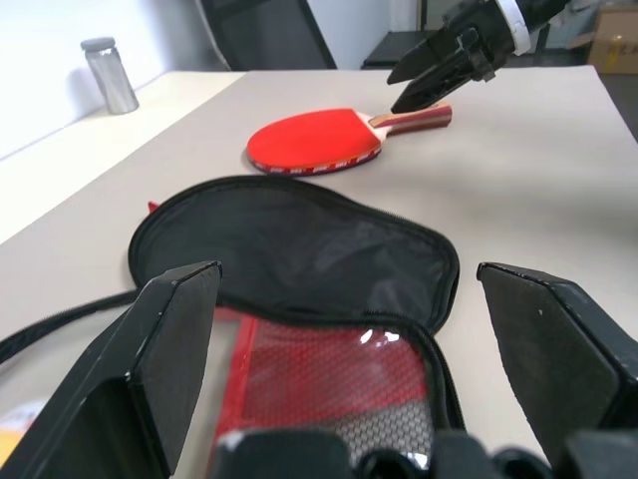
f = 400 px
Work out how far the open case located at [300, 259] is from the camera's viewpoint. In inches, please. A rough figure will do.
about 12in
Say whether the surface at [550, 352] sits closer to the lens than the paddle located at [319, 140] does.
yes
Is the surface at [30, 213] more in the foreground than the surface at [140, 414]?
no
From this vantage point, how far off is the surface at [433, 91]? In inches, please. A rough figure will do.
about 14in
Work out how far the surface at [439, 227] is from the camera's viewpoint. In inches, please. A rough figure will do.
about 13in
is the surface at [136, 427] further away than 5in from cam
no
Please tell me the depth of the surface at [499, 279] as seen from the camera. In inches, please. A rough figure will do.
about 4in
